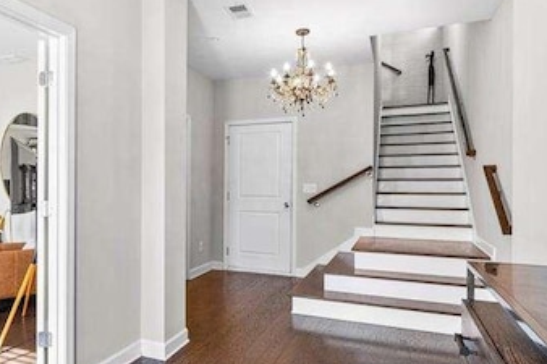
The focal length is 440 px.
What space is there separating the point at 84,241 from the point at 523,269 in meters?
2.20

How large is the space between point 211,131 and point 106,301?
164 inches

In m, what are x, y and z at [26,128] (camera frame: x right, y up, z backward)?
(-3.25, 0.70, -5.27)

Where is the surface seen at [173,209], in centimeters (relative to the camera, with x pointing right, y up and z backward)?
(-78, -21, -329)

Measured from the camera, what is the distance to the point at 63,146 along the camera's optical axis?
2365mm

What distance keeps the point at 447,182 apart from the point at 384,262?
1894mm

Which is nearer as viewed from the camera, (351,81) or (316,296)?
(316,296)

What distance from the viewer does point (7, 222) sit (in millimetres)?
5101

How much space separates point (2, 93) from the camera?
5.28 m

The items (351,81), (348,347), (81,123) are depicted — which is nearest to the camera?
(81,123)

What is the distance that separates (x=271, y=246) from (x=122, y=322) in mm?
3619

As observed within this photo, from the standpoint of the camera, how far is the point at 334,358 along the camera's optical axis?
336 cm

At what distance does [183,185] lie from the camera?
3.47m

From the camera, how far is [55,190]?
2.38 meters

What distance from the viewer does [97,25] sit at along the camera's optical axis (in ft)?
8.64

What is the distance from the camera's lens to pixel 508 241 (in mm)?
3924

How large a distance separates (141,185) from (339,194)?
3638mm

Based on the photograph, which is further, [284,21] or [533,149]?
[284,21]

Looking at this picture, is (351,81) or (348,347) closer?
(348,347)

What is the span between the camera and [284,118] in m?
6.42

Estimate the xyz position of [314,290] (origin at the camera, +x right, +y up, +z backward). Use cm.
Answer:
(37, -108, -459)

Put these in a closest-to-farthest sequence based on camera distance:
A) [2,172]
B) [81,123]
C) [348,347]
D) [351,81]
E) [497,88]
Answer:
[81,123]
[348,347]
[497,88]
[2,172]
[351,81]

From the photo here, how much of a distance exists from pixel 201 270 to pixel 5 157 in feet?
10.1
